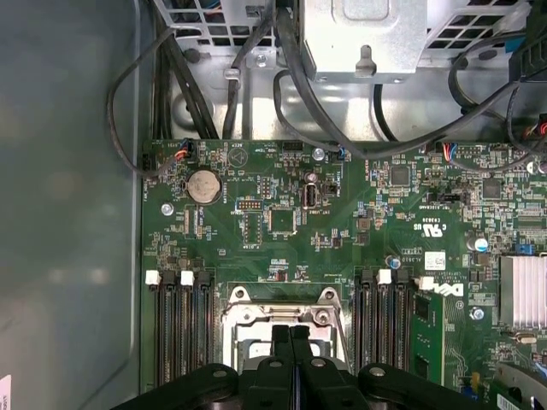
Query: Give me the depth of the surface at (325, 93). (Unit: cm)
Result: 22.7 centimetres.
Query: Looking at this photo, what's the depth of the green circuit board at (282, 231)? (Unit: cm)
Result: It's 21.2 centimetres away.
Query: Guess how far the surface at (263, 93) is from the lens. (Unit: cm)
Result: 22.8 centimetres, roughly.
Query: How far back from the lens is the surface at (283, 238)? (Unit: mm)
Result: The surface at (283, 238) sits about 212 millimetres away.
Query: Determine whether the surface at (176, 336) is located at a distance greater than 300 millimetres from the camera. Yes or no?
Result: No
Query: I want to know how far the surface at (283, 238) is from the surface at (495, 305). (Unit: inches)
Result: Approximately 5.5 inches.
